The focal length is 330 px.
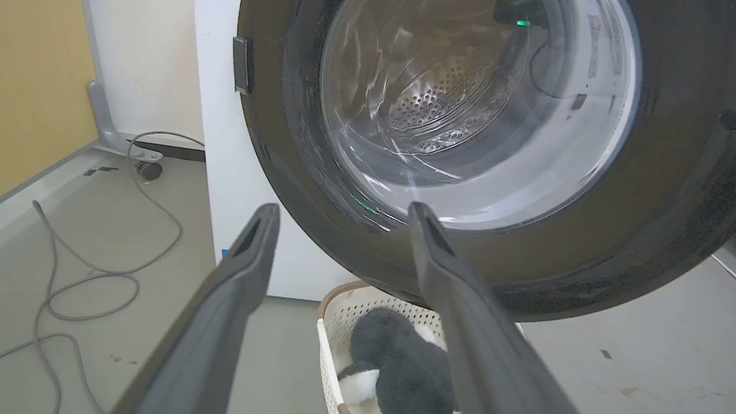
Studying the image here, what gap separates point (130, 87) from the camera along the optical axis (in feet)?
2.945

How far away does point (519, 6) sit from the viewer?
0.381 metres

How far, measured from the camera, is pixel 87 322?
1.795 feet

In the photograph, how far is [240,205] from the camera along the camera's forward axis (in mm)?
503

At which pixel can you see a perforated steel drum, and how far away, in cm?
(438, 89), 45.9 cm

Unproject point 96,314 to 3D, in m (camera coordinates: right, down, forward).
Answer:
(-0.500, 0.199, 0.564)

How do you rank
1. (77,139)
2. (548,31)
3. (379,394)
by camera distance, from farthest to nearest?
(77,139) > (379,394) > (548,31)

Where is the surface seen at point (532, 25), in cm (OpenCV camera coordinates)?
(20.2, -22.3, 39.2)

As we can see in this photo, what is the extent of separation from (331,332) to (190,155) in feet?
2.634

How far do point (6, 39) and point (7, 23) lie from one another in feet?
0.107

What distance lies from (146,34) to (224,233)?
0.693 metres

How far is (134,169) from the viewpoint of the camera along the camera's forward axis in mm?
934

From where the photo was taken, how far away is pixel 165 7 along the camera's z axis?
0.783 m

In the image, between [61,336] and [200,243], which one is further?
[200,243]

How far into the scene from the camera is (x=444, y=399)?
44.2 cm

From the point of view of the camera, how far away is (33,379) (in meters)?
0.457

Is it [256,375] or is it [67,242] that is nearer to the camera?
[256,375]

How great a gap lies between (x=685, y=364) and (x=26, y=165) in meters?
1.561
